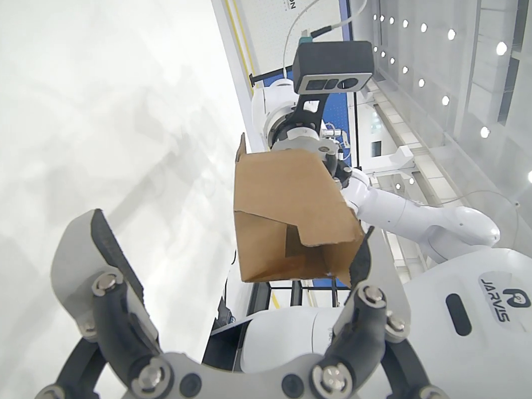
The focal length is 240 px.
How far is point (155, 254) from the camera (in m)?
0.313
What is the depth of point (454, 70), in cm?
406.0
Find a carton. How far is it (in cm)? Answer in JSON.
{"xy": [289, 208], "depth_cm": 16.7}
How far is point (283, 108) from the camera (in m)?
0.315
